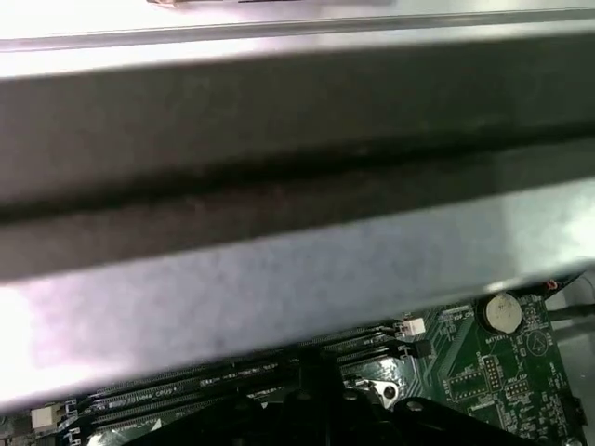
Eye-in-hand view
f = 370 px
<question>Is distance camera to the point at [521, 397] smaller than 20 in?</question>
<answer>yes</answer>
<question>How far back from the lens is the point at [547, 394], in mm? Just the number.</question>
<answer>184</answer>
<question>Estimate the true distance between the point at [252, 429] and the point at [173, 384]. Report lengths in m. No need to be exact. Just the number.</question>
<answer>0.07</answer>
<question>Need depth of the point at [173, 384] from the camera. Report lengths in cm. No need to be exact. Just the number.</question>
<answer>15</answer>
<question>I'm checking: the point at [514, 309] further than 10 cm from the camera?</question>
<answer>yes</answer>
